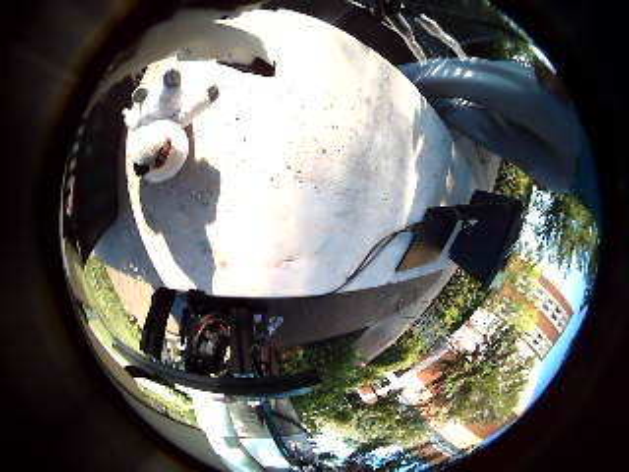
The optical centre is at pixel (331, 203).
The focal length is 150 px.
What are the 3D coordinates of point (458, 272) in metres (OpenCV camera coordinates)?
(3.436, 1.426, 2.920)

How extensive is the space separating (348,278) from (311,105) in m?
0.399

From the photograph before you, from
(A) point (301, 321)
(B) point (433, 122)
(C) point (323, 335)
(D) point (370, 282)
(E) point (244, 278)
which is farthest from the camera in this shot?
(C) point (323, 335)

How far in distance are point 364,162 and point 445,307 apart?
4.783m

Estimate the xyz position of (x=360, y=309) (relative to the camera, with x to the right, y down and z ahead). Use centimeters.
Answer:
(37.4, 105.9, 152.8)

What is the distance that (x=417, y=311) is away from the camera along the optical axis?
2879 mm

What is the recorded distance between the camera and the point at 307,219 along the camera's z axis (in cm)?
26.7

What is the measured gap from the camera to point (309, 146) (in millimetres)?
217

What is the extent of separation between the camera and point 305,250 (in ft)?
0.968

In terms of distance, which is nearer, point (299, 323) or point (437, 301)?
point (299, 323)

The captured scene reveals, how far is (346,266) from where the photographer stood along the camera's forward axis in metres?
0.367

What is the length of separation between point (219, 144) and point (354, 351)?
246.8cm

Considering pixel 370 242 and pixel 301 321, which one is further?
pixel 301 321

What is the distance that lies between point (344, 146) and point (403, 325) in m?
4.284

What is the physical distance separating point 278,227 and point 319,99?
0.223 meters

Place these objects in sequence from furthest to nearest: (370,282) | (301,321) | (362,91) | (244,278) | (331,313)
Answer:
1. (331,313)
2. (301,321)
3. (370,282)
4. (244,278)
5. (362,91)

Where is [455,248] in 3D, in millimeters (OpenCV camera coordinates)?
(729, 176, 675)

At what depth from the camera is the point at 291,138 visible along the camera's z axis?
20.2 centimetres

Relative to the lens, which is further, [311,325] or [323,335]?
[323,335]

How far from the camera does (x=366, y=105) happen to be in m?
0.225

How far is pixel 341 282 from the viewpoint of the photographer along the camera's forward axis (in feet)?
1.270

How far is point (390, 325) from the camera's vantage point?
7.699ft

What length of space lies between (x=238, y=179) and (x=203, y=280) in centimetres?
22.3
